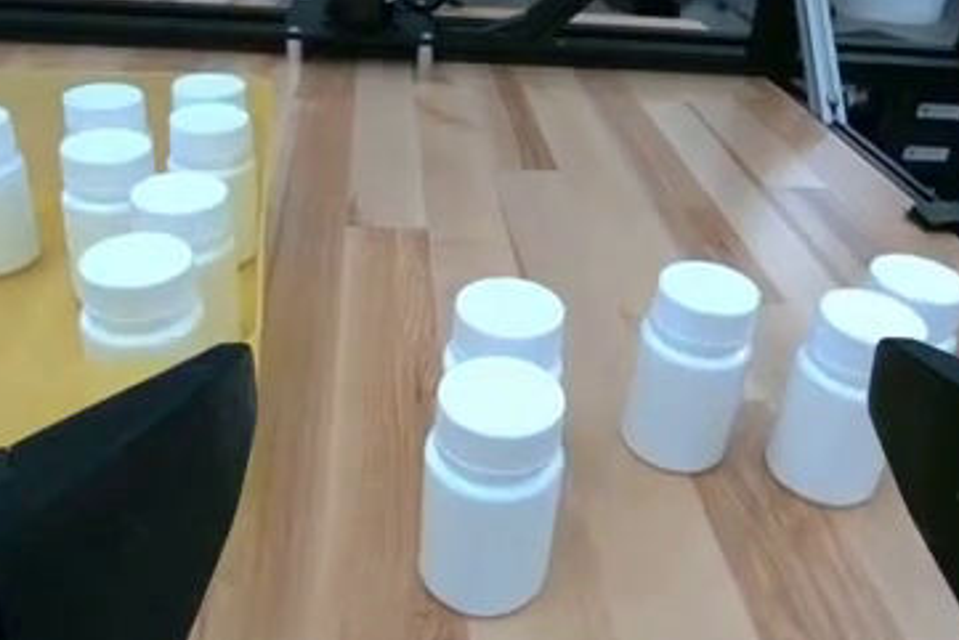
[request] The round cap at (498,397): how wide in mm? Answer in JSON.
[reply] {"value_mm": 33}
